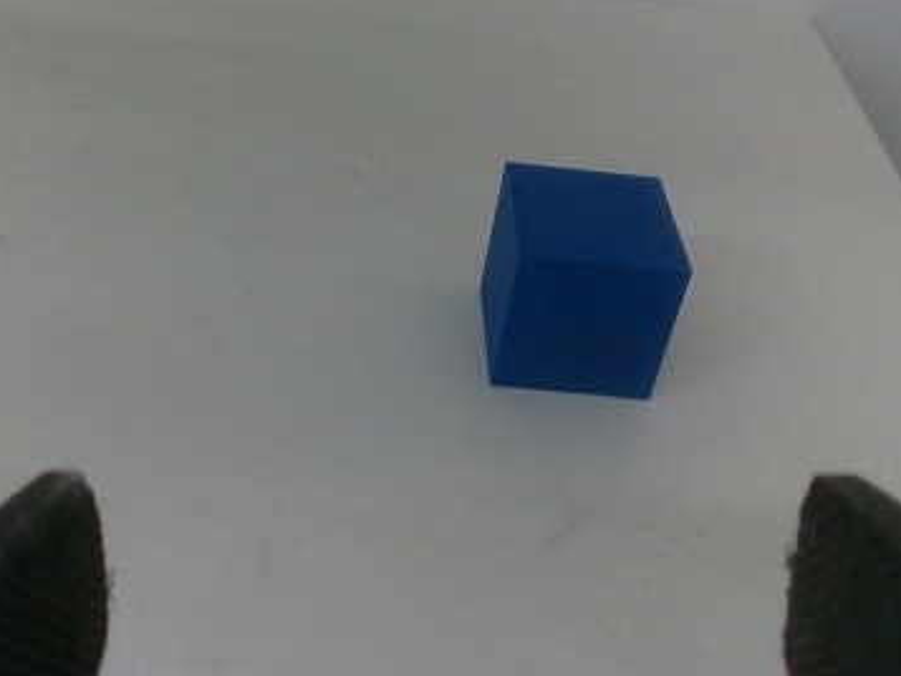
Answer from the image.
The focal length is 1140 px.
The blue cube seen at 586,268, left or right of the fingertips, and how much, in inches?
1.9 right
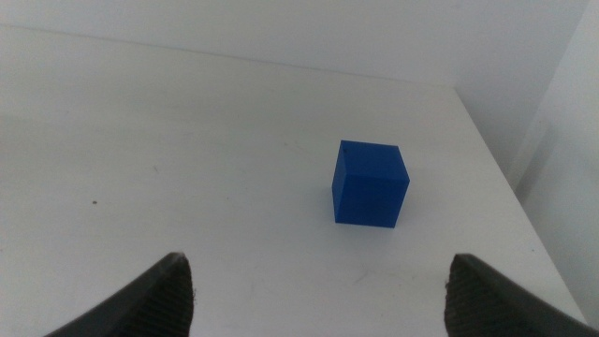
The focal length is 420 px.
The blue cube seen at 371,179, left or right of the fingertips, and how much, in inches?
1.9 right
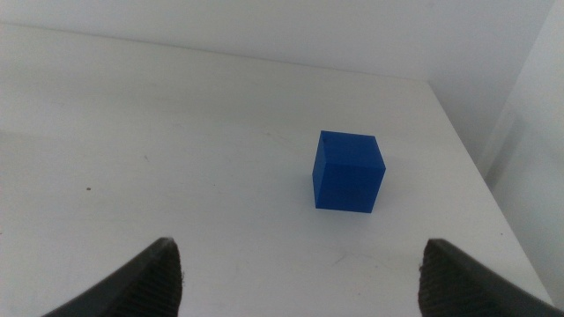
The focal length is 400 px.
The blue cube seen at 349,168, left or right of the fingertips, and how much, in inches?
1.9 right
